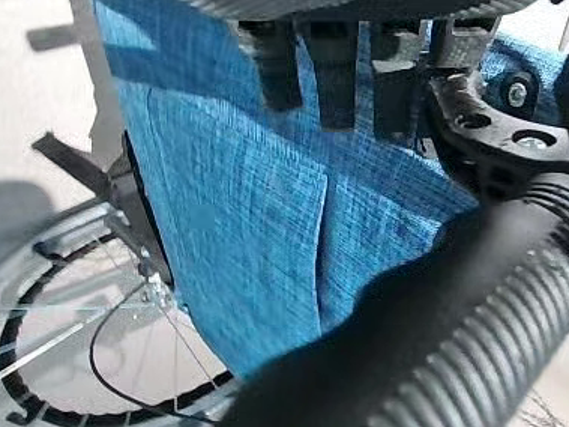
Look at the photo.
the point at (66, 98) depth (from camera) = 810 millimetres
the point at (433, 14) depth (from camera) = 83 millimetres
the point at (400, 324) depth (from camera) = 61 millimetres
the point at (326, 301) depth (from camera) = 228 millimetres
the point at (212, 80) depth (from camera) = 240 millimetres
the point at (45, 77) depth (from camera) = 774 millimetres
